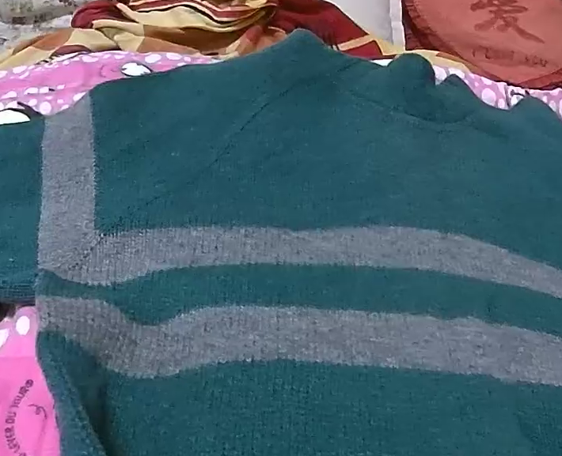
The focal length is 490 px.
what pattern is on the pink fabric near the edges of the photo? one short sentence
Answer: it has white polka dots, plus some dark printed lettering.
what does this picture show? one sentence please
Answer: a dark green knit sweater with grey stripes is laid out on a pink bed cover with white dots, with a plaid cloth and a reddish cushion-like item behind it.
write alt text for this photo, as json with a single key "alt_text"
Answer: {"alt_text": "dark green knit sweater with grey stripes spread out on a pink and white dotted bed cover"}
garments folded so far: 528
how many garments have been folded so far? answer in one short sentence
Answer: 528 garments have been folded so far.
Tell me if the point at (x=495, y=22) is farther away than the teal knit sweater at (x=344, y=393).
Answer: yes
